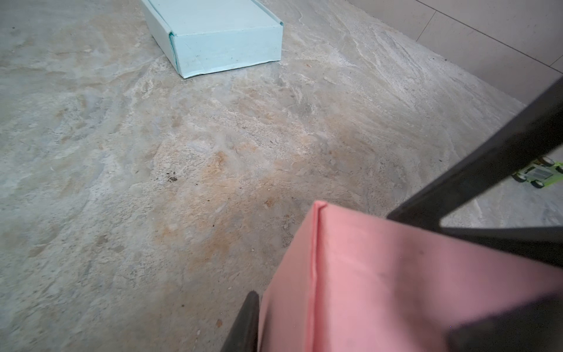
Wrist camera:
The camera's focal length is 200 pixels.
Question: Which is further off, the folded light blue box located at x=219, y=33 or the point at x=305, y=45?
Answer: the point at x=305, y=45

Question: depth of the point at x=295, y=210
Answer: 17.1 cm

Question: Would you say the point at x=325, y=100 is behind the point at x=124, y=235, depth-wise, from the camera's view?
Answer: yes

